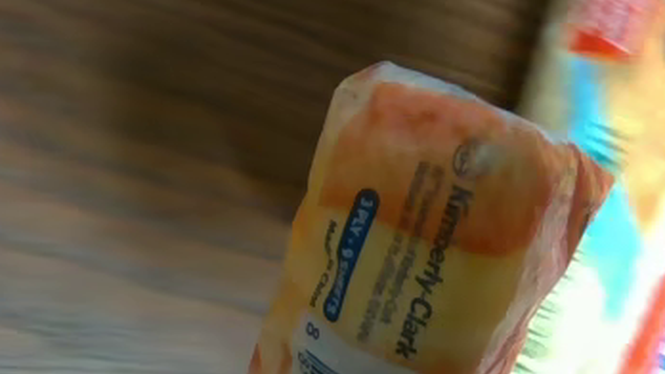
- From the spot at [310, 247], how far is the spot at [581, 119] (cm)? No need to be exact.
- Around 10 centimetres, point to point.
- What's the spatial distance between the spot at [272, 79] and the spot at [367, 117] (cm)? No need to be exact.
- It's about 10 centimetres.
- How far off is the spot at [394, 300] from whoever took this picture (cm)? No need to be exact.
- 7 centimetres or so.
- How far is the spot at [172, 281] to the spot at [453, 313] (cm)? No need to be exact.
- 11 centimetres or so.
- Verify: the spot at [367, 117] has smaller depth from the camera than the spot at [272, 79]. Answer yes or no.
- Yes.
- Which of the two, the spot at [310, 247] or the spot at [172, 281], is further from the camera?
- The farther one is the spot at [172, 281].
